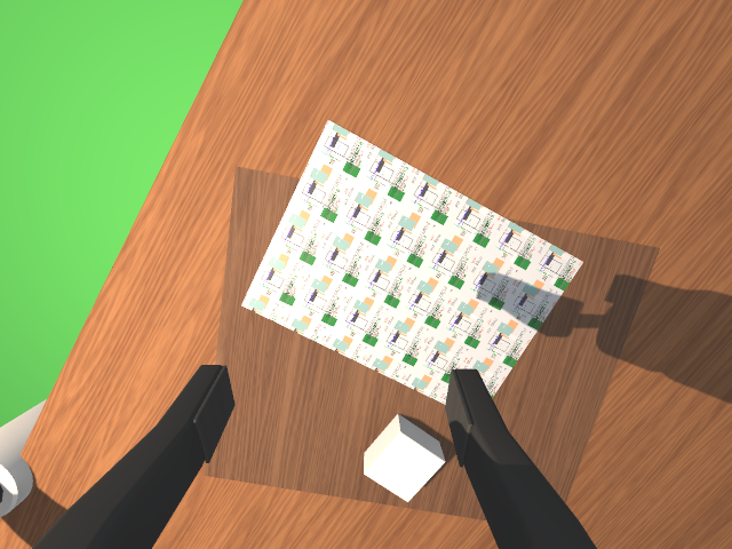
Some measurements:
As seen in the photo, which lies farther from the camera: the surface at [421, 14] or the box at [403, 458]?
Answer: box at [403, 458]
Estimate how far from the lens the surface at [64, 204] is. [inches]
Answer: 45.0
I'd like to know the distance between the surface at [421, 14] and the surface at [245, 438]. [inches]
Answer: 18.8
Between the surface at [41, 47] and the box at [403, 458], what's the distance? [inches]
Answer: 60.5
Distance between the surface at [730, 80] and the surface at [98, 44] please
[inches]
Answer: 57.9
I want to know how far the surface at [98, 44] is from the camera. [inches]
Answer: 41.0
